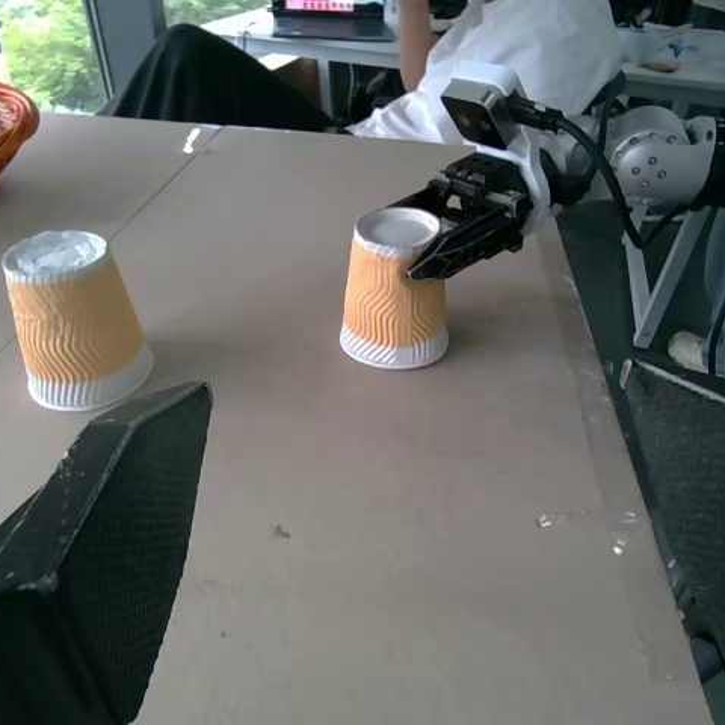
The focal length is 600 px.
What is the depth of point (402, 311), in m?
0.357
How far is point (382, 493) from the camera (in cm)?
30.1
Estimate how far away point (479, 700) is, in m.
0.222
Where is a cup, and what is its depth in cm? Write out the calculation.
Position in the image: (86, 355)
Edges: (18, 340), (129, 300)
Span in the image = √((129 - 18)² + (340 - 300)²) = 118 px
True span ≈ 6.2 cm
Depth = focal length × true span / span in the image = 600 × 6.2 / 118 = 31.5 cm
